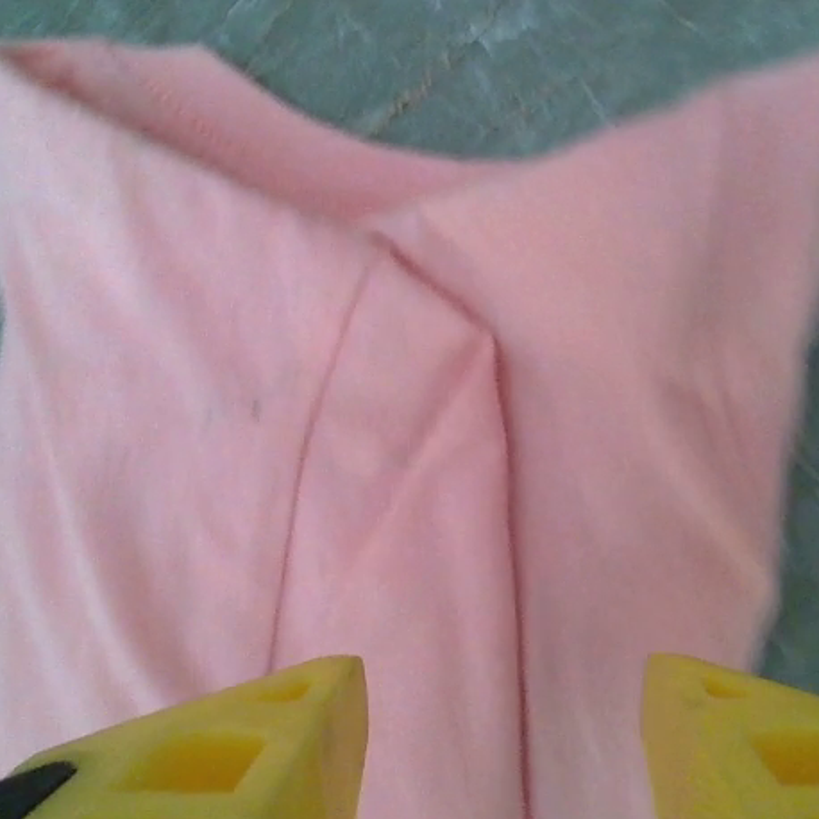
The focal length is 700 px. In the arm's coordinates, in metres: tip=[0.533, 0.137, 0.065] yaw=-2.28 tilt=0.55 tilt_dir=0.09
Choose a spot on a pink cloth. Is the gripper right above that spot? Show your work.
Pink cloth: at (447, 421)
Spot straight below the gripper: (588, 597)
Offset right in the picture: about -0.028 m
Offset up in the picture: about 0.033 m
Picture right, in the arm's axes = (cos(yaw), sin(yaw)) = (cos(-2.28), sin(-2.28)) = (-0.651, -0.759)
Picture up, in the arm's axes = (-sin(yaw), cos(yaw)) = (0.759, -0.651)
Move = offset right * picture right + offset up * picture up = -0.028 * (-0.651, -0.759) + 0.033 * (0.759, -0.651) = (0.043, 0.000) m
Goal = tip + move = (0.533, 0.137) + (0.043, 0.000) = (0.576, 0.137) m
Length of the move = sqrt(0.043^2 + 0.000^2) = 0.043 m
Lined up (within 0.02 m)? 0.043 >= 0.02, so no
